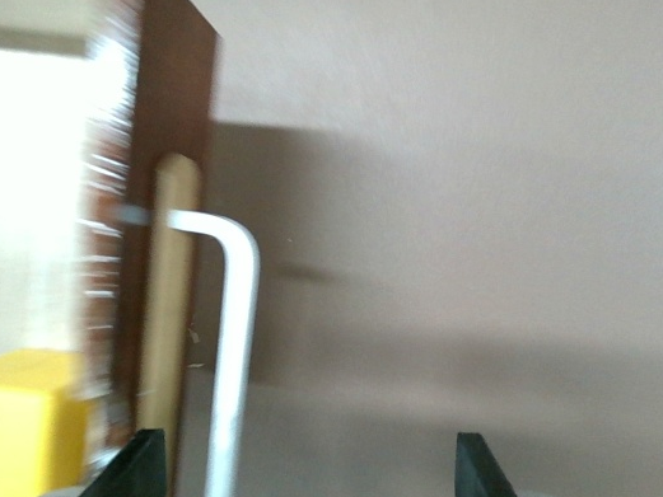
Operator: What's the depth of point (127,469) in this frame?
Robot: 12.7 centimetres.
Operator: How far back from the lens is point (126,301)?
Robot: 16.8 centimetres.
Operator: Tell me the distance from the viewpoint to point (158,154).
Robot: 17.5 centimetres.
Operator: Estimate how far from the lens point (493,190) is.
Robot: 30.9 centimetres.
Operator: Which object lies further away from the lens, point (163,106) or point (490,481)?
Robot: Point (163,106).
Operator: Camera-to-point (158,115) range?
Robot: 17.2 centimetres.
